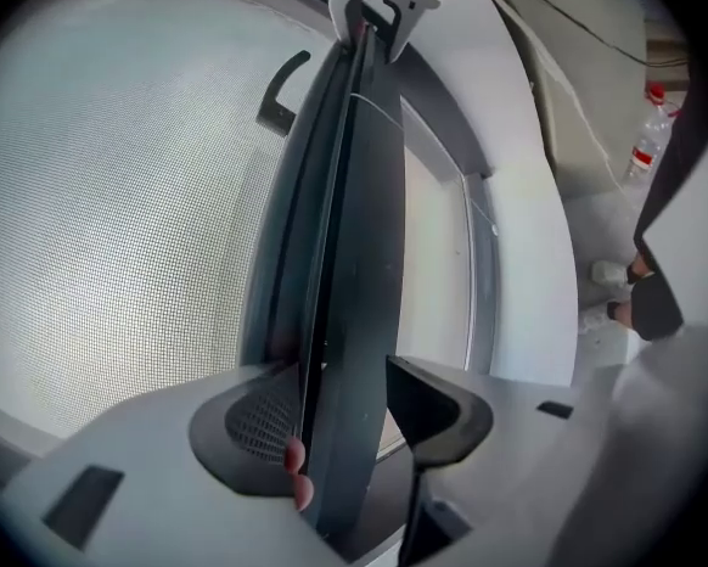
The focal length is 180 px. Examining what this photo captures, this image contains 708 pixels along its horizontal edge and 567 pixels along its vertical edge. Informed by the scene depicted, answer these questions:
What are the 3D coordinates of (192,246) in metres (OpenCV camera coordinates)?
(-0.128, -0.029, 0.114)

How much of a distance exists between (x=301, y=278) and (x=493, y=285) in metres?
0.728

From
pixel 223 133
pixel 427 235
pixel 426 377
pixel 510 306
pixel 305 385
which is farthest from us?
pixel 510 306

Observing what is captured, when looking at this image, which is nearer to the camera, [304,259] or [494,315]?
[304,259]

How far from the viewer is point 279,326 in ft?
0.286

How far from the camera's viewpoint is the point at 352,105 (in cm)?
11.6

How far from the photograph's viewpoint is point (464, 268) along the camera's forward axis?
0.604 meters

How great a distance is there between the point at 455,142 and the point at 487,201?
28.2 cm

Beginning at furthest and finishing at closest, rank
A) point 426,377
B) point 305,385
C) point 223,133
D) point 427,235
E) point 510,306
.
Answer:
point 510,306, point 427,235, point 223,133, point 305,385, point 426,377

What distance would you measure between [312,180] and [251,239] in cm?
8.5

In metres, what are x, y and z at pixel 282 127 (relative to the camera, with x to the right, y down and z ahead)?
(-0.065, -0.148, 0.132)

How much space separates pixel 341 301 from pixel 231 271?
0.331ft

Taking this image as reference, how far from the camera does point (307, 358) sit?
9.4 cm

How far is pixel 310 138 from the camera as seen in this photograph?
0.098 m

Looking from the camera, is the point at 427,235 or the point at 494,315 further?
the point at 494,315

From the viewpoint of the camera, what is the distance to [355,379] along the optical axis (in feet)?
0.384

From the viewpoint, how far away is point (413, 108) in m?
0.408

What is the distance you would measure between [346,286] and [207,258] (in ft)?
0.378

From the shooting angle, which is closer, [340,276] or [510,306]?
[340,276]

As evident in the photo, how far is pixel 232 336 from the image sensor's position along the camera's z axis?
133 mm

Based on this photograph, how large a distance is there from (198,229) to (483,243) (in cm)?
79.9

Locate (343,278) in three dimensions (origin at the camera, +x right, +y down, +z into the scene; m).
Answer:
(-0.006, -0.003, 0.109)

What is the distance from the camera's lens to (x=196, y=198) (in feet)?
0.372
